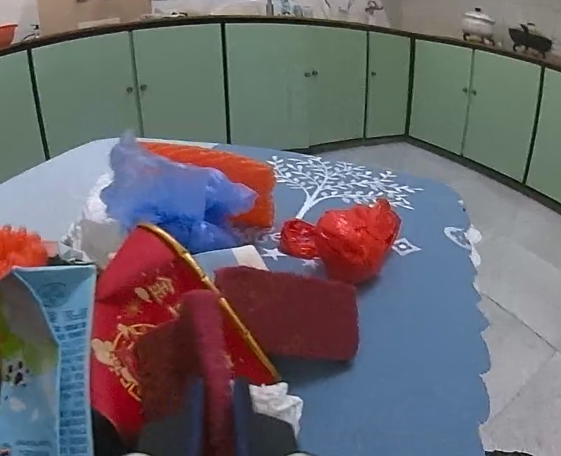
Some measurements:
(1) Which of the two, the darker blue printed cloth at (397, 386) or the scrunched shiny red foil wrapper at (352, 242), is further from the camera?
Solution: The scrunched shiny red foil wrapper is deeper.
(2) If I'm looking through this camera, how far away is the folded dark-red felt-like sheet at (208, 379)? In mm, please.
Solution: The depth is 110 millimeters.
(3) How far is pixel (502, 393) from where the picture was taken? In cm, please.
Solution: Depth: 77.5 centimeters.
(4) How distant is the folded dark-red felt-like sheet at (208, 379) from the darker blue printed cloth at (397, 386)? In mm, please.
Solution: Straight line: 128 millimeters.
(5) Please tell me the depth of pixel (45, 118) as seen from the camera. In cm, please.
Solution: The depth is 140.0 centimeters.
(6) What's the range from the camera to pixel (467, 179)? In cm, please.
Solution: Around 203.5 centimeters.
